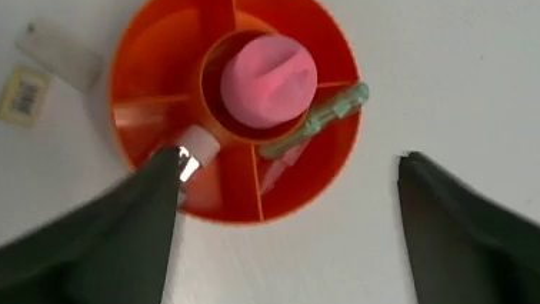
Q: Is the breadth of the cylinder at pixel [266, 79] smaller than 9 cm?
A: yes
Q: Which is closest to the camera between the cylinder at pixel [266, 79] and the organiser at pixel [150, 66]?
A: the cylinder
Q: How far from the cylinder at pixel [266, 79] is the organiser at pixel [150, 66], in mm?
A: 137 mm
